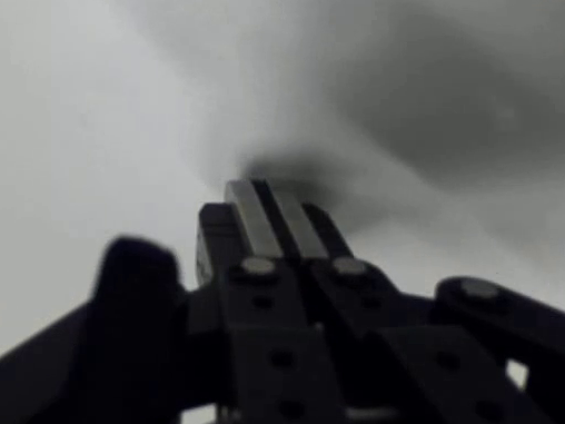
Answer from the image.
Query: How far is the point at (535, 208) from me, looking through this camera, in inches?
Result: approx. 6.4 in
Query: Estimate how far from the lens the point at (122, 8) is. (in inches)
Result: approx. 6.3 in
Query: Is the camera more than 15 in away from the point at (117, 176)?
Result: no
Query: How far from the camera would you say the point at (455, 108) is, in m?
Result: approx. 0.156 m
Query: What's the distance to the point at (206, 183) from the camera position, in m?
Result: approx. 0.177 m
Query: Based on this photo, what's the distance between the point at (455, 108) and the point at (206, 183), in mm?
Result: approx. 56 mm
